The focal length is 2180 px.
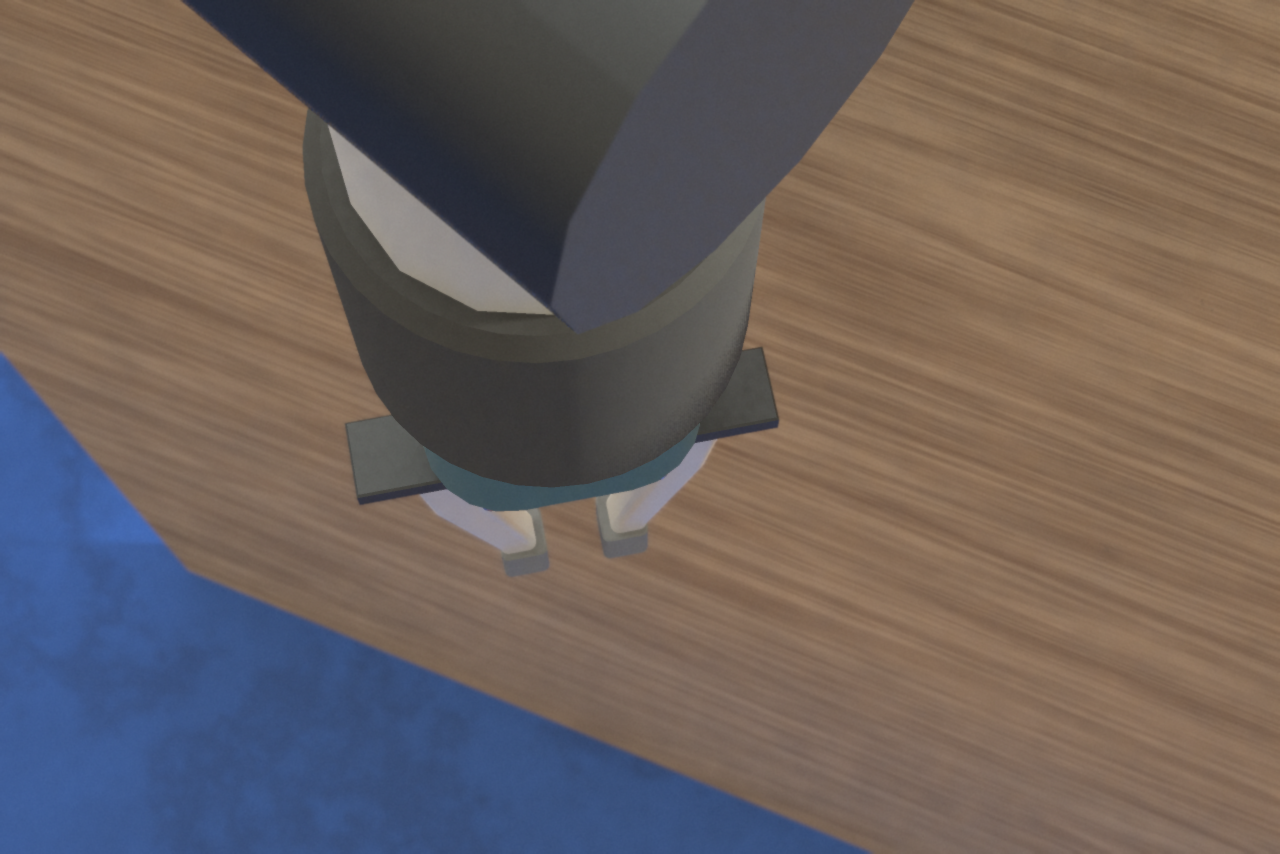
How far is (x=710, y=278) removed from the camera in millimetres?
315

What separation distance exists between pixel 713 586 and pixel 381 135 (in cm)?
71.3

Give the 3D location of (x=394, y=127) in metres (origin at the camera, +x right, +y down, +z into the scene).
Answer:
(-0.026, -0.032, 0.234)

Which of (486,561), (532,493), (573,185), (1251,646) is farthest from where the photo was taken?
(486,561)

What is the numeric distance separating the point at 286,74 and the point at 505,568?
284 mm

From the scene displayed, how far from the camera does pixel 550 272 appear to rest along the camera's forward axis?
23.2cm

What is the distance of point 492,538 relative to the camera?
49.3 cm

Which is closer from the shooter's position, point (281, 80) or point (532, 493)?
point (281, 80)

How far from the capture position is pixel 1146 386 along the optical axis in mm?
553

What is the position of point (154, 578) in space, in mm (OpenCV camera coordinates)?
(-339, 106, 1522)

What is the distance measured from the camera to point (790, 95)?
0.257 m

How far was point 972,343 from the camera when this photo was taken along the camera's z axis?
1.881ft

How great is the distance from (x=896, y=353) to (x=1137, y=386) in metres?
0.073

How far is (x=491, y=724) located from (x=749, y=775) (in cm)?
20.9

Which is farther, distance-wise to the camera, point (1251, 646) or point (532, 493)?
point (1251, 646)

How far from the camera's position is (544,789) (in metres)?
1.476

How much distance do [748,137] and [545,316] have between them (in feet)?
0.211

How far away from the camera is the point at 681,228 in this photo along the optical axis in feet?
0.847

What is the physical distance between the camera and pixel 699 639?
1.053 metres

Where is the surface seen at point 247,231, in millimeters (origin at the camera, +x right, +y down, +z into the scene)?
(-133, -66, 737)

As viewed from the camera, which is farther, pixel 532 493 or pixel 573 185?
pixel 532 493

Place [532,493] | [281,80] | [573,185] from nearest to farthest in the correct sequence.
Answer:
[573,185], [281,80], [532,493]

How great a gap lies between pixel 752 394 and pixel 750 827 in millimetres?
1061
